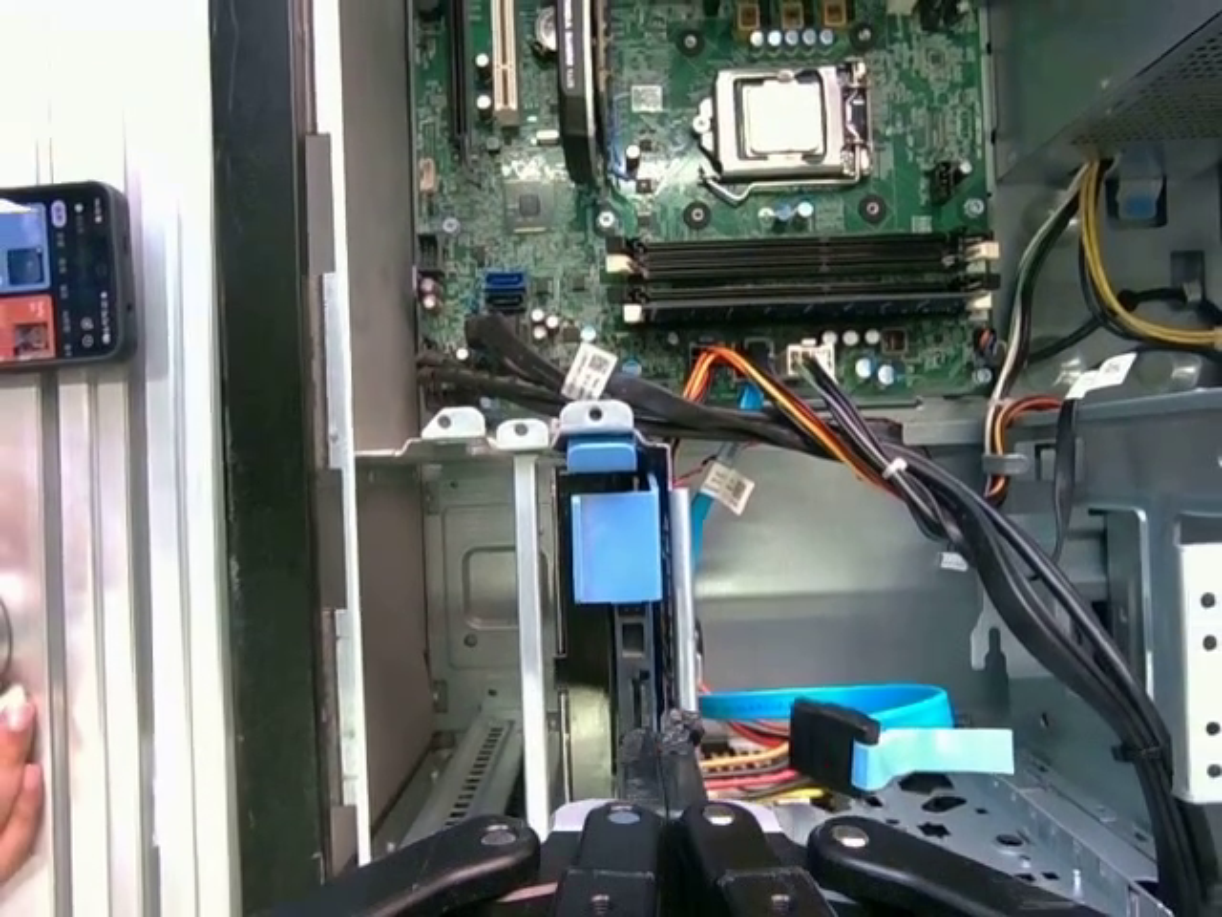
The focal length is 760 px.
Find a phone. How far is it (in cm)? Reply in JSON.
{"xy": [65, 234], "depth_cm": 32.7}
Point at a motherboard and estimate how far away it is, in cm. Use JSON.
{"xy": [659, 180], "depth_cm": 32.2}
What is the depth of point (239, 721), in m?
0.164
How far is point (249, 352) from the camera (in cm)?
16.4
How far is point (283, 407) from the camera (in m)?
0.164
